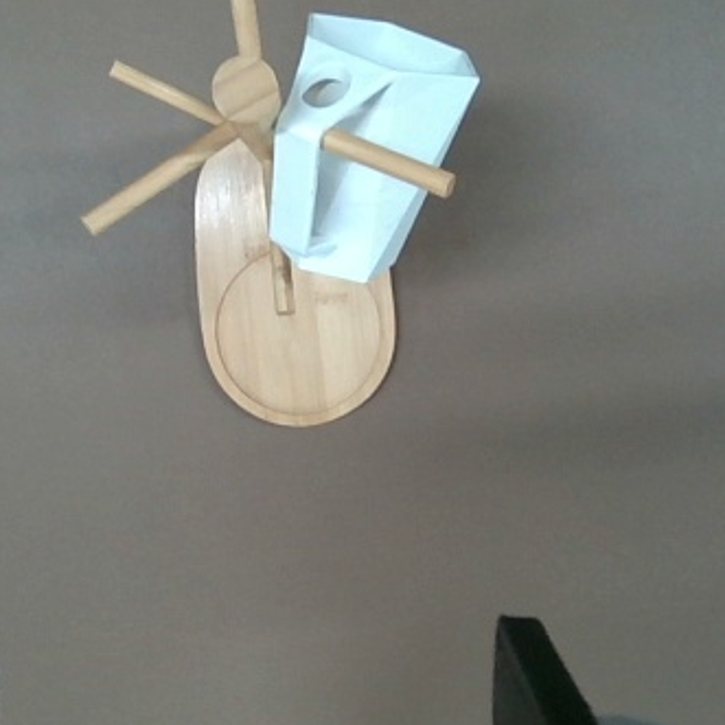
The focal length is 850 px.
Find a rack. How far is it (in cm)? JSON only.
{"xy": [292, 360], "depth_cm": 61.2}
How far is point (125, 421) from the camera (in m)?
0.631
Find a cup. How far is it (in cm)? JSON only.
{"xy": [358, 174], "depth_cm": 36.6}
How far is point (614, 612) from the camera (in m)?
0.635
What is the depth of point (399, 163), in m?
0.326
